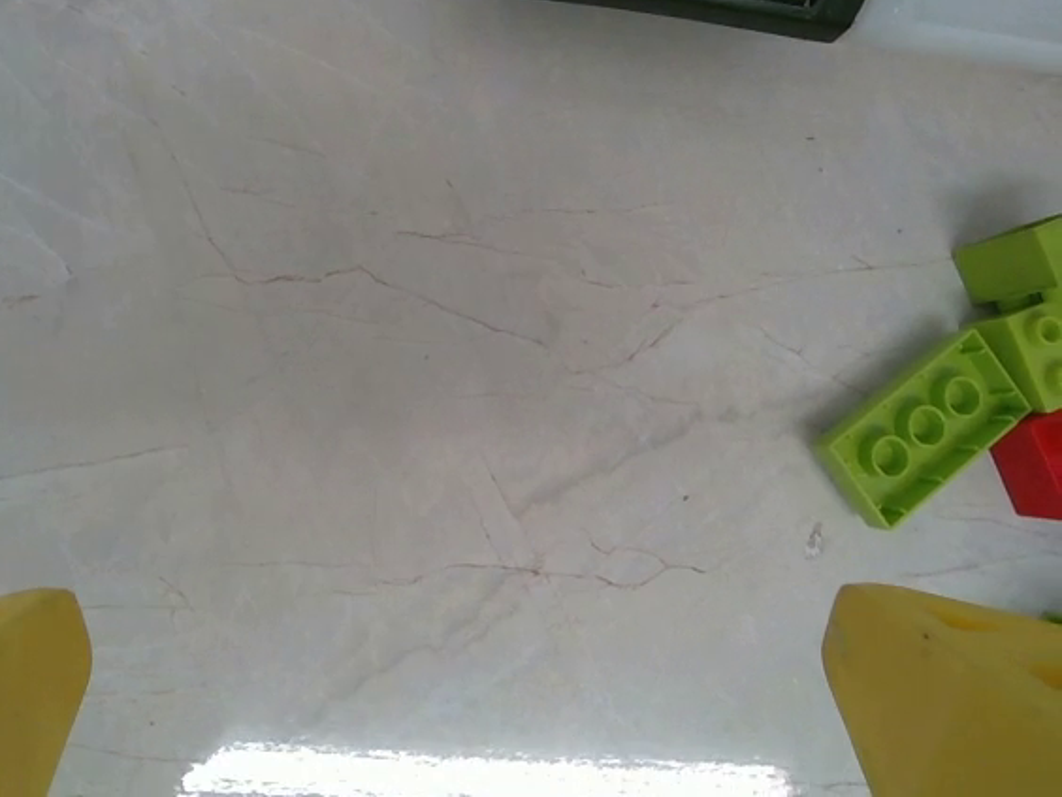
Operator: Planning a pinch grasp on the lime green brick at (897,449): how wide is it? (Unit: cm) Format: JSON
Robot: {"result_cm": 3.4}
Operator: Depth of the red lego at (1027,456) from the viewer? (Unit: cm) Format: JSON
Robot: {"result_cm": 22.5}
Operator: Please report the distance between the lens and the lime green brick at (897,449). (Unit: cm) Format: JSON
Robot: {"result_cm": 22.3}
